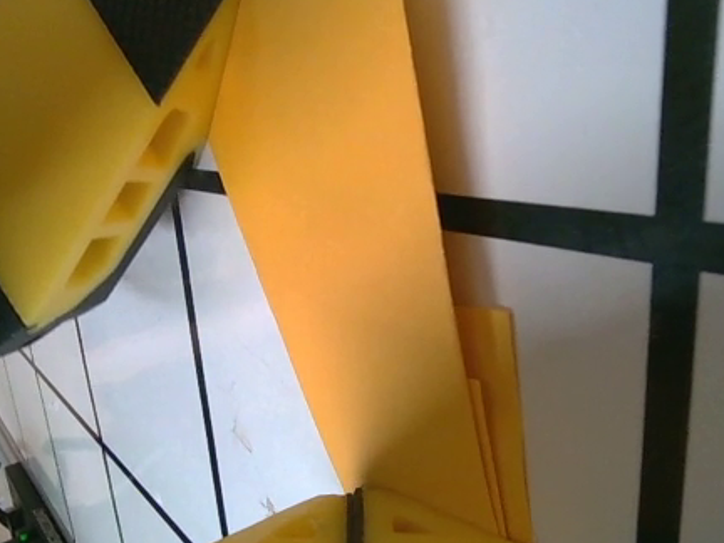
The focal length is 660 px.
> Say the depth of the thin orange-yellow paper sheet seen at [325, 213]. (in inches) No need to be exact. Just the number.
3
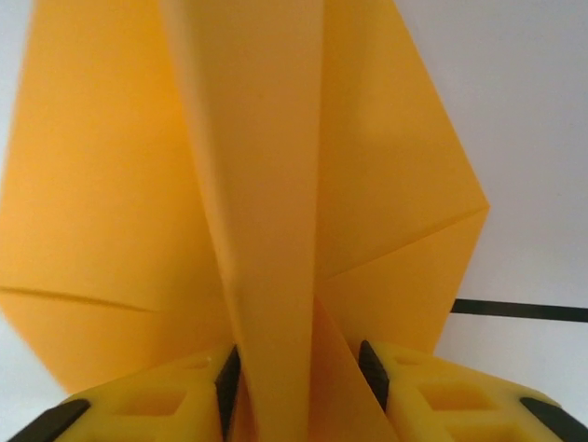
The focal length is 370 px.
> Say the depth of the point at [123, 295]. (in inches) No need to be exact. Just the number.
4
